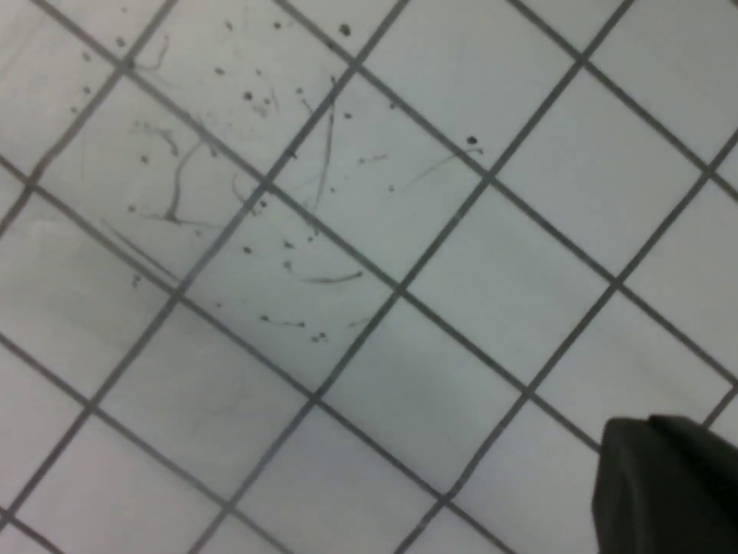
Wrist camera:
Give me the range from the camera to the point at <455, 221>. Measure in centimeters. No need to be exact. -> The camera is 19cm from the point at <455, 221>.
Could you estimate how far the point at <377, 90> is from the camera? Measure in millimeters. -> The point at <377, 90> sits about 187mm away.
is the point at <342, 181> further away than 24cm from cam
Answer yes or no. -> no
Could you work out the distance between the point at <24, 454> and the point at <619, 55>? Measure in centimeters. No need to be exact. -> approx 19cm
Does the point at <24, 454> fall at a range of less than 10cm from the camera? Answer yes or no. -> no
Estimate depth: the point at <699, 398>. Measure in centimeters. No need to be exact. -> That's 20cm.
